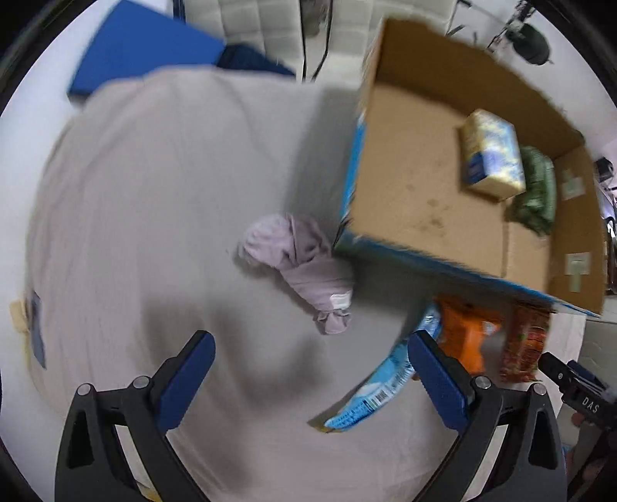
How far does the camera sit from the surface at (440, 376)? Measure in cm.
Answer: 7
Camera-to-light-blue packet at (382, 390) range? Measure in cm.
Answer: 17
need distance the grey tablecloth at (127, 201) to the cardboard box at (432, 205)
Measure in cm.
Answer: 32
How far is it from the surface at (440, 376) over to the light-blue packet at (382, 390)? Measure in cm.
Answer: 12
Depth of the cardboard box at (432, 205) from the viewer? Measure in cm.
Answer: 20
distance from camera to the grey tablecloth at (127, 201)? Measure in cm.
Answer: 20
